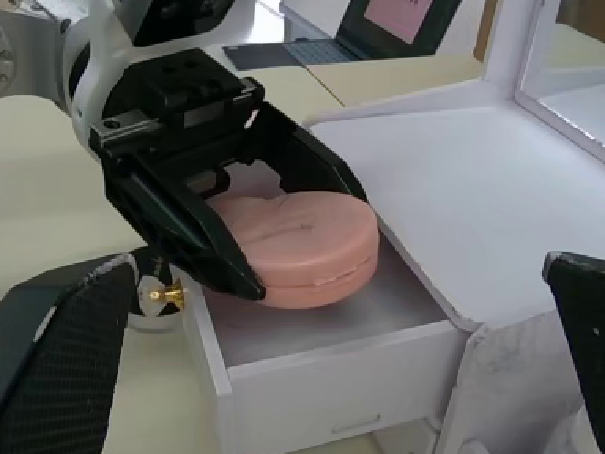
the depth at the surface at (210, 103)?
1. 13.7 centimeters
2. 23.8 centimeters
2
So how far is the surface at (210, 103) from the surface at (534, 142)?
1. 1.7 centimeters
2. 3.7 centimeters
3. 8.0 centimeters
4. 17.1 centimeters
4
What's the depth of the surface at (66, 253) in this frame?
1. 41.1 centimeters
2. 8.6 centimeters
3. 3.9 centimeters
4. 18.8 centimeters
1
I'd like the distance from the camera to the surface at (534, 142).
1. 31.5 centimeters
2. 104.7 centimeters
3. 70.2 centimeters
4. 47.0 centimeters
1
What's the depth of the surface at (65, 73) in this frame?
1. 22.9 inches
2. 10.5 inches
2
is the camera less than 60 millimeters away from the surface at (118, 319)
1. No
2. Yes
1
